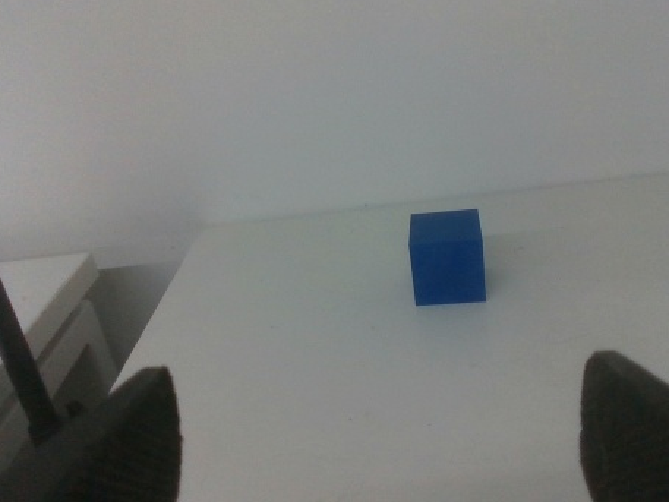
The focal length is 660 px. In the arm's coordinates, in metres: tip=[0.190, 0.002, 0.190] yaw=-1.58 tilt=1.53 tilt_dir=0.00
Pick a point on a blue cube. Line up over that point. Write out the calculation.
Blue cube: at (448, 256)
Going straight down, the gripper lands: below the picture
Gap right in the picture ≈ 0.036 m
Gap up in the picture ≈ 0.312 m
Picture right, in the arm's axes = (cos(yaw), sin(yaw)) = (cos(-1.58), sin(-1.58)) = (-0.009, -1.000)
Picture up, in the arm's axes = (-sin(yaw), cos(yaw)) = (1.000, -0.009)
Move = gap right × picture right + gap up × picture up = 0.036 × (-0.009, -1.000) + 0.312 × (1.000, -0.009) = (0.312, -0.039) m
New position = tip + move = (0.190, 0.002) + (0.312, -0.039) = (0.502, -0.037) m
Length of the move = √(0.312² + (-0.039)²) = 0.314 m
Lined up to begin with (within 0.02 m)? 0.314 ≥ 0.02, so no
